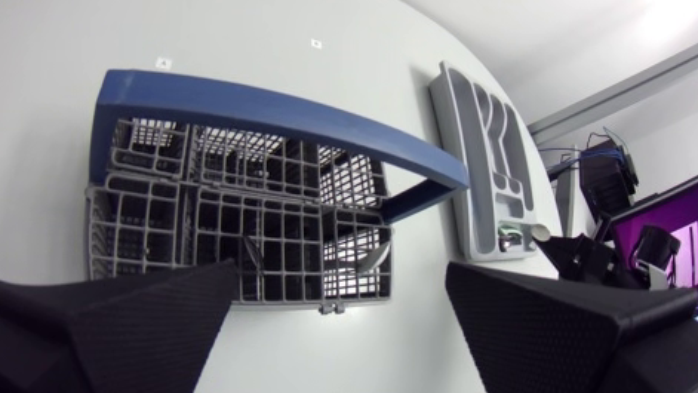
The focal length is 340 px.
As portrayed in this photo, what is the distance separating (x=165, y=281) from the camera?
0.065m

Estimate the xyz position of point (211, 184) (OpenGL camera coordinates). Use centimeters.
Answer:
(-8.5, 0.7, -19.5)

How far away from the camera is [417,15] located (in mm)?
705

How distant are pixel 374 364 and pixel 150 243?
0.975 feet

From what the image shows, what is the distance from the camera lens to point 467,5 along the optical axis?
2.339 feet

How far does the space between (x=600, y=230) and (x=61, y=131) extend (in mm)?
665

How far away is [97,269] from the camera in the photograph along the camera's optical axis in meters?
0.142

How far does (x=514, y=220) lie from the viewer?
59.5 centimetres

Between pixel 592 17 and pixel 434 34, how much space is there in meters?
0.534

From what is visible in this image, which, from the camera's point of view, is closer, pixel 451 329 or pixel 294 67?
pixel 294 67

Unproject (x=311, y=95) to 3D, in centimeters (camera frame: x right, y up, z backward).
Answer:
(-4.9, 13.4, -43.1)

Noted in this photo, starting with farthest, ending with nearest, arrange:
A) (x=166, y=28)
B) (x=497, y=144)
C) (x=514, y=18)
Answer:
(x=514, y=18) → (x=497, y=144) → (x=166, y=28)

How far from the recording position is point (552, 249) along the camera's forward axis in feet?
1.357

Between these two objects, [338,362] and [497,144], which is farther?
[497,144]

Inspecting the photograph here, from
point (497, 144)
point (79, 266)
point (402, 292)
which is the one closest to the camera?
point (79, 266)

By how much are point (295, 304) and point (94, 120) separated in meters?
0.159

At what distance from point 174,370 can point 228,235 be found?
0.133 m

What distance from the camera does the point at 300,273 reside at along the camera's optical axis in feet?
0.707

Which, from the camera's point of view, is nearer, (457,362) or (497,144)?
(457,362)

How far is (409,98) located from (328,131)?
0.468m

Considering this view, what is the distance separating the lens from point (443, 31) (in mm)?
761

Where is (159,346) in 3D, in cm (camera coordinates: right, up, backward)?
(-4.1, -3.3, -6.0)

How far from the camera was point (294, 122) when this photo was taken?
126 millimetres
